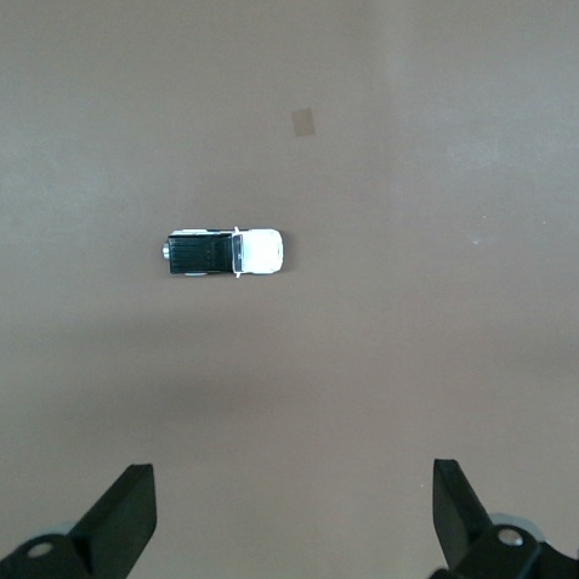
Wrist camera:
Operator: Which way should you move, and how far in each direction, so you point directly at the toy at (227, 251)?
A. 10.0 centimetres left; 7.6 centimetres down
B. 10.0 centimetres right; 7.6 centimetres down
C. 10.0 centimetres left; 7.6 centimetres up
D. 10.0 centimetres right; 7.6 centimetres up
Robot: C
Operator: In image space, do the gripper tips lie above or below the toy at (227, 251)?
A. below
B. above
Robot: A
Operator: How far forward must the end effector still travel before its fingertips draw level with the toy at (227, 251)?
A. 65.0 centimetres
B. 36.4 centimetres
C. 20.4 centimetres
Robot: B
